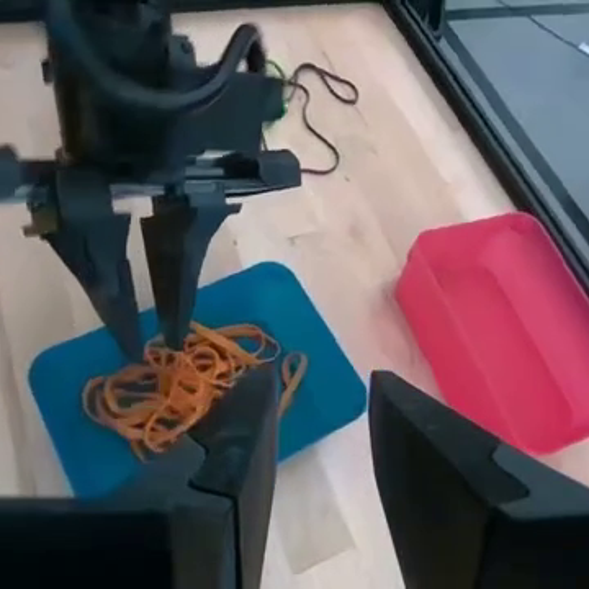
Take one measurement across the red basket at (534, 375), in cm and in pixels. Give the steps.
Physical size: about 14.0 cm
Edges: (438, 383), (584, 291)
Apparent size = sqrt((584 - 438)^2 + (383 - 291)^2) = 173 px
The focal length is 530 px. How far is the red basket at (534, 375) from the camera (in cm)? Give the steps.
Distance from the camera = focal length * physical size / apparent size = 530 * 14.0 / 173 = 42.9 cm
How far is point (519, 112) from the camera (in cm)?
206.6
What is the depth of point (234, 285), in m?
0.381
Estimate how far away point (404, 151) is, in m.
0.555
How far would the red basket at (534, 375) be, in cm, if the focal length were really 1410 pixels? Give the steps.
Distance from the camera = focal length * physical size / apparent size = 1410 * 14.0 / 173 = 114.1 cm
